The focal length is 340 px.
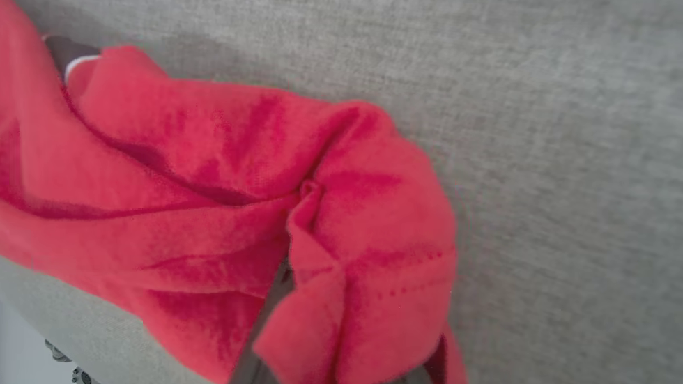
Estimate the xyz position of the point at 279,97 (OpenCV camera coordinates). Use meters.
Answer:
(-0.016, -0.024, 0.086)

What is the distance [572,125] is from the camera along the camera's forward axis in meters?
0.074

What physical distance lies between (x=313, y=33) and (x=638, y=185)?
7.9 cm

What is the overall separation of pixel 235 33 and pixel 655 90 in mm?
98

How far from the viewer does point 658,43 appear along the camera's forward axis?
0.066 metres

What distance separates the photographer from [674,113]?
6.8cm

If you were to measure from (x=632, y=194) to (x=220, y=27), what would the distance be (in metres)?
0.108

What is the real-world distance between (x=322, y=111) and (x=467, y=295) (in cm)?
5.8

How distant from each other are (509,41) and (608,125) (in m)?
0.026

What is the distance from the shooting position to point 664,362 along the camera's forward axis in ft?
0.257

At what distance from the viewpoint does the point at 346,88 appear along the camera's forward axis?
0.086 meters

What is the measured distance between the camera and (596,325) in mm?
81

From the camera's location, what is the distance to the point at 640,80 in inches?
2.70

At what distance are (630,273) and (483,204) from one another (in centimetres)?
3.2

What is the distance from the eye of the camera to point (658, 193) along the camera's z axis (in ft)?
0.236

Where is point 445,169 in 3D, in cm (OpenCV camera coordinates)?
(2.5, -0.6, 8.4)

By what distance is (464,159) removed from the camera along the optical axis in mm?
82

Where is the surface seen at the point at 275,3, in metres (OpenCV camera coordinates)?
(-0.018, -0.050, 0.088)
